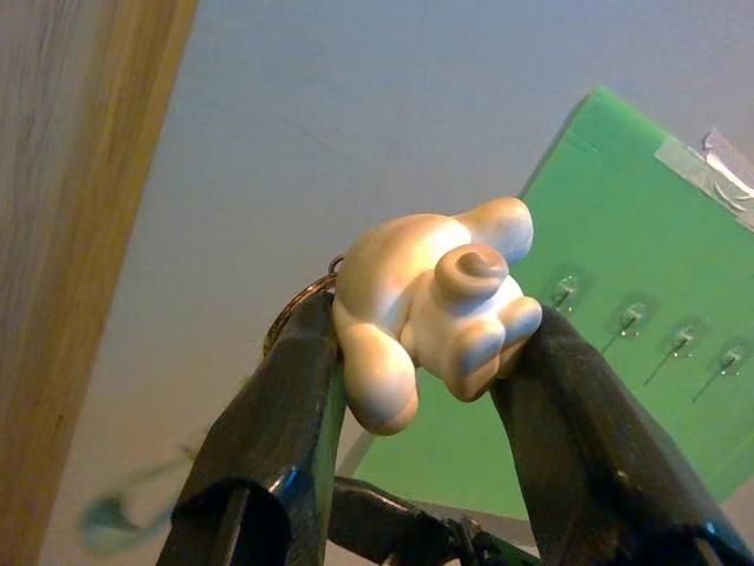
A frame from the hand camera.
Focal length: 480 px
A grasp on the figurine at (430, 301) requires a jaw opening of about 0.034 meters.
